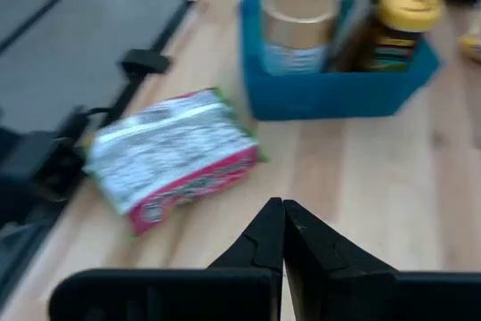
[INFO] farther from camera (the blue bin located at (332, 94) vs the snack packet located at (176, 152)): The blue bin
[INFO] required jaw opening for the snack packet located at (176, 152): 12 centimetres
